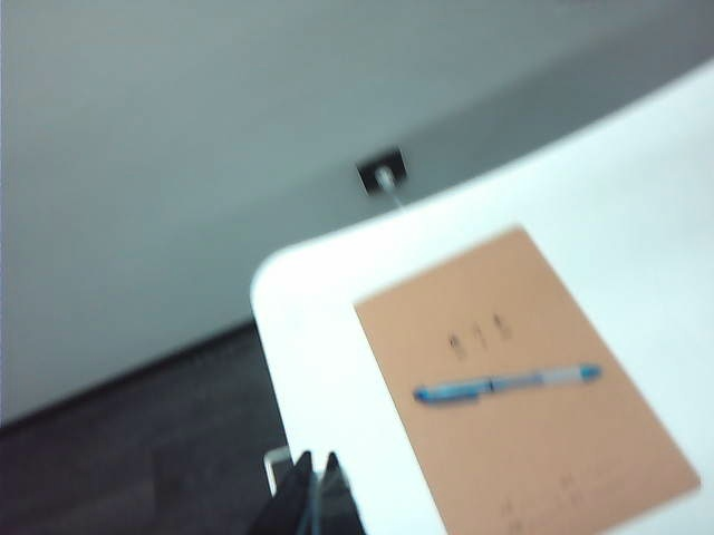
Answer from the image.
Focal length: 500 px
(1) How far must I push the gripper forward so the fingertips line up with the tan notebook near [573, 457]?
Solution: Moving straight along its axis, the tool tip reaches the level of the tan notebook near [573, 457] after 20.4 cm.
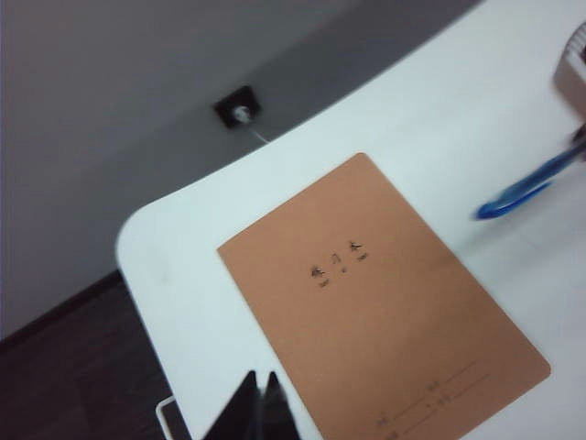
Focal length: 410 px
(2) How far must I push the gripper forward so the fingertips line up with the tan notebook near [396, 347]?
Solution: Moving straight along its axis, the tool tip reaches the level of the tan notebook near [396, 347] after 19.0 cm.
